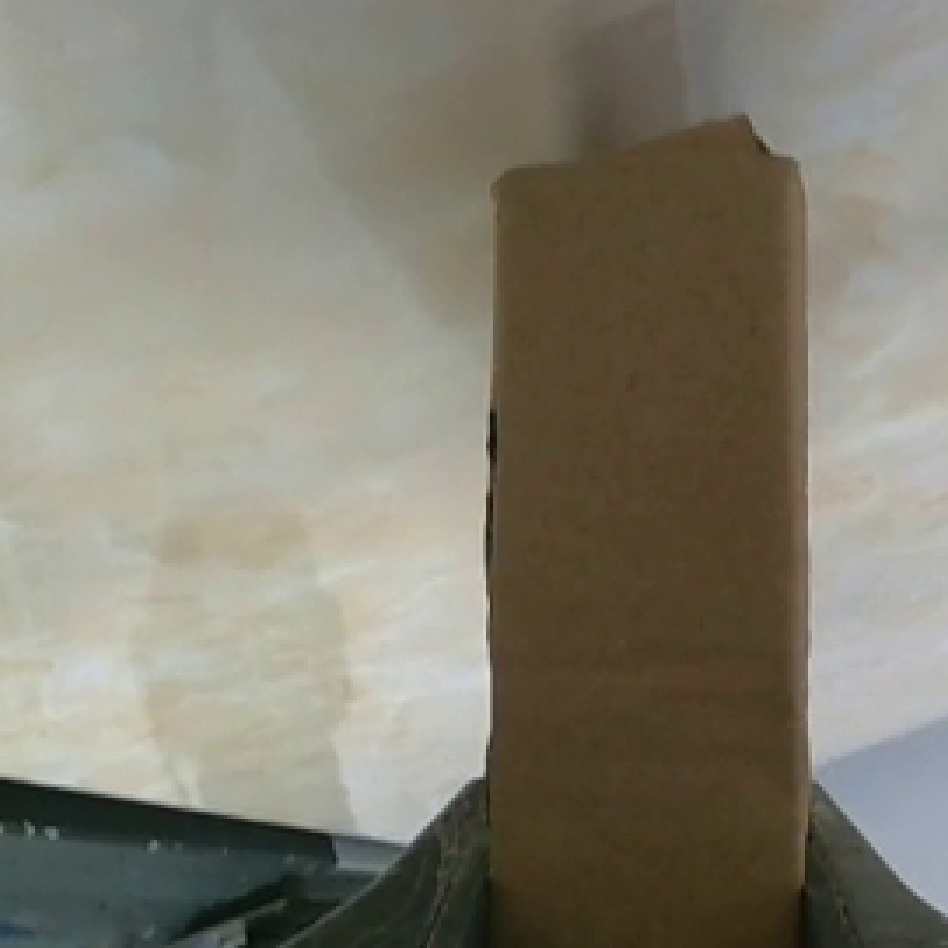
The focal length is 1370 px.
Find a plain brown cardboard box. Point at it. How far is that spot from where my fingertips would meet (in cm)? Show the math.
Where the fingertips would meet: pixel (645, 808), depth: about 14.9 cm
Plain brown cardboard box: pixel (645, 568), depth: about 11.6 cm
Forward = object depth - fingertip depth = 11.6 - 14.9 = -3.3 cm
Right of the fingertips: about 0.0 cm
Down from the fingertips: about -2.5 cm
Distance = sqrt(forward^2 + right^2 + down^2) = sqrt((-3.3)^2 + 0.0^2 + (-2.5)^2) = 4.1 cm
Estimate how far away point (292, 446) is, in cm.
17.9
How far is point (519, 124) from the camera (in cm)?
13.1
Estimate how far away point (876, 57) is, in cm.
14.0
